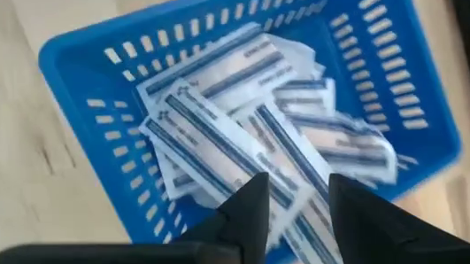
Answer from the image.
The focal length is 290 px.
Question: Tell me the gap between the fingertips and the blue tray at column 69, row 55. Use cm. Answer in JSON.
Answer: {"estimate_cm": 9.4}

